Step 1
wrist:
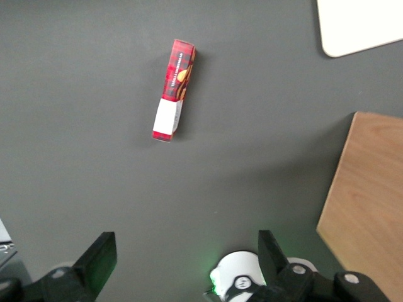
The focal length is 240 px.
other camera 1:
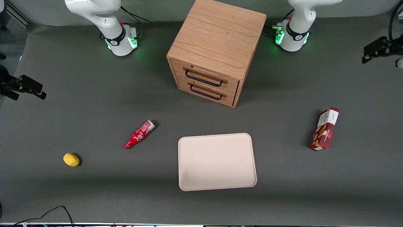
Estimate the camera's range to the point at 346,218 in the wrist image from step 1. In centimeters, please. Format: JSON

{"estimate_cm": 58.0}

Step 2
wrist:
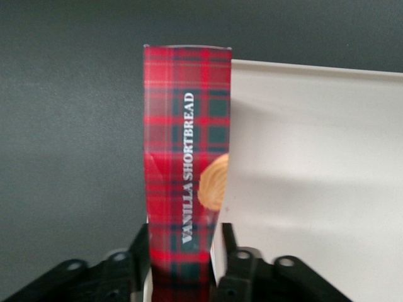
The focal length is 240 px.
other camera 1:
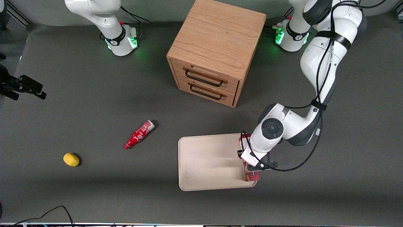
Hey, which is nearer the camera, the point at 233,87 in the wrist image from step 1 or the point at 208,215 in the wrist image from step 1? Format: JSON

{"estimate": "point at 233,87 in the wrist image from step 1"}

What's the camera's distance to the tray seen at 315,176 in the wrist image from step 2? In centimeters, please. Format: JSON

{"estimate_cm": 22.3}

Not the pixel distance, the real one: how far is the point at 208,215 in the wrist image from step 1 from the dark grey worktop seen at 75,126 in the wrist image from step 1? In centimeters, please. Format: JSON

{"estimate_cm": 43.8}

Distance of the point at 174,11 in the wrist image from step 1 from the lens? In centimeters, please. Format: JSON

{"estimate_cm": 55.5}

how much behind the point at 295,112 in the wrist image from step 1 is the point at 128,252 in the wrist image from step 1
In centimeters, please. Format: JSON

{"estimate_cm": 13.6}

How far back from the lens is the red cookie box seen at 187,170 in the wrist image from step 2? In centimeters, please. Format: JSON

{"estimate_cm": 10.8}

